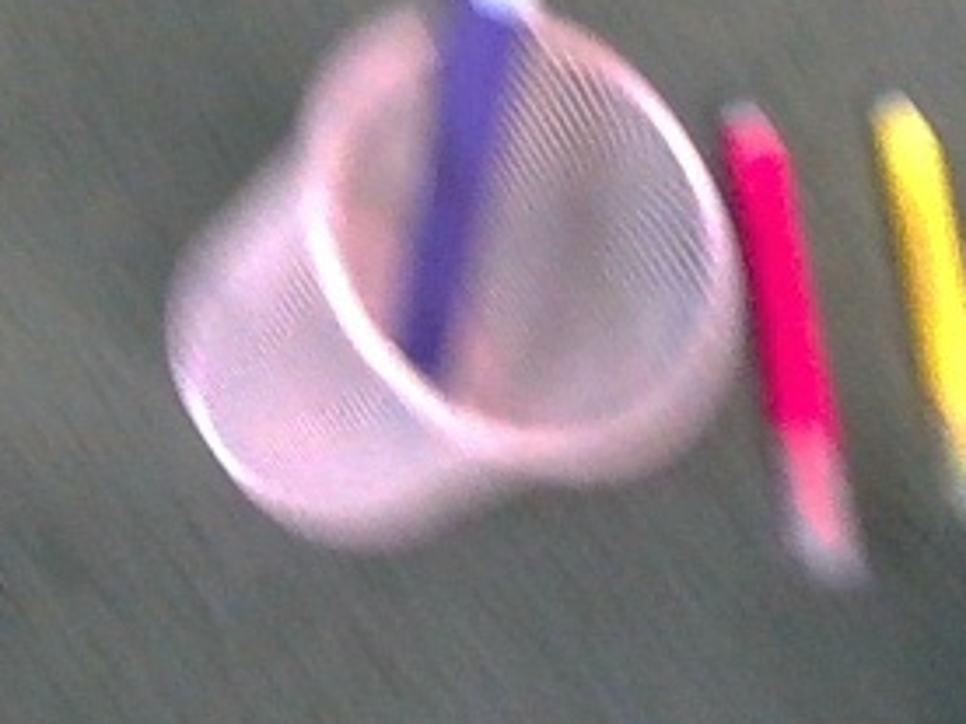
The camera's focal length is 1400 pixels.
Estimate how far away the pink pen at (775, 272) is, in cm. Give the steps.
Physical span ≈ 14.2 cm
Opposite edges: (746, 107), (831, 579)
Span in pixels = √((831 − 746)² + (579 − 107)²) = 480 px
Distance from the camera = focal length × physical span / span in pixels = 1400 × 14.2 / 480 = 41.4 cm
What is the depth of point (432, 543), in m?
0.33
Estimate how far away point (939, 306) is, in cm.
42.1
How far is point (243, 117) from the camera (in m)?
0.35
